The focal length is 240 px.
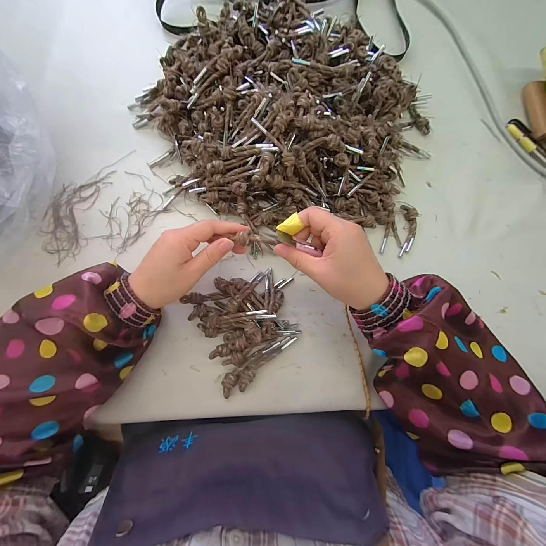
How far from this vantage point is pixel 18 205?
262 mm

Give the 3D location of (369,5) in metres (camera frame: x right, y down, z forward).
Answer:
(0.197, -0.544, 0.481)

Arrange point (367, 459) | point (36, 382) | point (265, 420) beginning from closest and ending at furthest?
1. point (36, 382)
2. point (367, 459)
3. point (265, 420)

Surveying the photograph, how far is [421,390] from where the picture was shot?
239 mm

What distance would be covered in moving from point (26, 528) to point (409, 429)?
0.352m

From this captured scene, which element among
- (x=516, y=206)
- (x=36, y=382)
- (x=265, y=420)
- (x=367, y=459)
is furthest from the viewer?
(x=516, y=206)

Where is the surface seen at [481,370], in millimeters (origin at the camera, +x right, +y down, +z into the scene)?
(200, 93, 228)

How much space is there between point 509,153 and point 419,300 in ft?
1.250

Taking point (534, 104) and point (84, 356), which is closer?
point (84, 356)

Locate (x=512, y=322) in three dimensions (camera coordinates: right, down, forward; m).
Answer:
(0.321, 0.066, 0.317)

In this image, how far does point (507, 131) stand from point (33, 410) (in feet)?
2.433

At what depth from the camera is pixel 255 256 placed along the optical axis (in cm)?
32.9

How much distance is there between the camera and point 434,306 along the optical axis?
197mm

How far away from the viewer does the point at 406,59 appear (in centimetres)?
44.2

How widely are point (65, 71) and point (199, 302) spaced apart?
1.608 ft

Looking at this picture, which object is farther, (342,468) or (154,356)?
(154,356)

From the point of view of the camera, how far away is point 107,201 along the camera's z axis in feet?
1.120

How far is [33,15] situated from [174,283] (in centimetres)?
61.6

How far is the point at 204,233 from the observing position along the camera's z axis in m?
0.242

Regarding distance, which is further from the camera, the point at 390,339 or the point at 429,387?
the point at 429,387

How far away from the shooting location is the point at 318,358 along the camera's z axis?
0.965ft

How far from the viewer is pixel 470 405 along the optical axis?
218mm

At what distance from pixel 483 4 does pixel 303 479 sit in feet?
3.040
